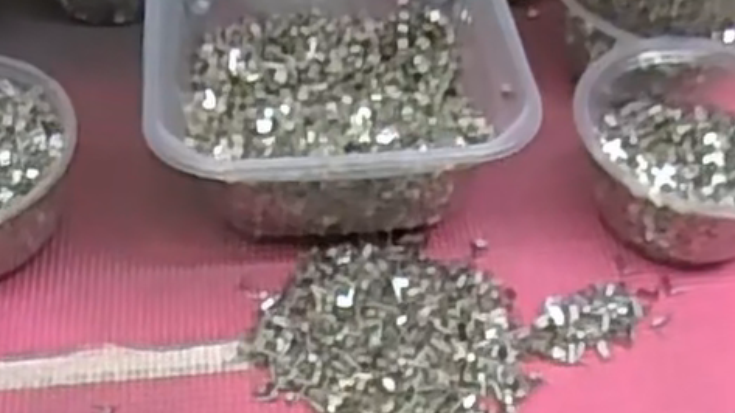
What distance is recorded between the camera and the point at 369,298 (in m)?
0.478

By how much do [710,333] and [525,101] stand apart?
13.2 cm

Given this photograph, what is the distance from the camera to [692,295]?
499 millimetres

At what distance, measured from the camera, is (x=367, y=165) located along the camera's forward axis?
46.6 centimetres

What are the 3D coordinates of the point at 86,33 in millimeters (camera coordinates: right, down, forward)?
(-164, -101, 623)

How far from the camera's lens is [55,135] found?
47.8cm

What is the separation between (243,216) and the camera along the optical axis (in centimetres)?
48.9

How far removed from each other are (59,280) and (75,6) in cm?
18.9

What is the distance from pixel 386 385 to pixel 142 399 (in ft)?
0.334

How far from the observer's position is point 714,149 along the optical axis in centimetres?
53.1

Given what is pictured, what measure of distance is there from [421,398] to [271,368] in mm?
65

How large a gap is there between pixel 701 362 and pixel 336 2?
10.29 inches

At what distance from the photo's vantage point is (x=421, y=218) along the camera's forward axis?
20.00 inches

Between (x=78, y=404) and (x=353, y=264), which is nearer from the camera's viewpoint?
(x=78, y=404)

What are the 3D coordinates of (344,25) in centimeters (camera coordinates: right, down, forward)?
(-1.2, -9.7, 57.4)

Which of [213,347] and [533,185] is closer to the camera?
[213,347]

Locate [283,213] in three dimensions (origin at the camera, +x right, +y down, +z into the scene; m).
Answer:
(-0.038, 0.003, 0.491)

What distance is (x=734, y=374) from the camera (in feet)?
1.544

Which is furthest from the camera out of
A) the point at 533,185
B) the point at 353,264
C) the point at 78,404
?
the point at 533,185

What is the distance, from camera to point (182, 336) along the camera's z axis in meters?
0.475

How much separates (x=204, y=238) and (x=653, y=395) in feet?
0.703

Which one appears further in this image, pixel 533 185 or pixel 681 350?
pixel 533 185

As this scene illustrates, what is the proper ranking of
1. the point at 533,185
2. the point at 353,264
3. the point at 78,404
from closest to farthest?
the point at 78,404
the point at 353,264
the point at 533,185
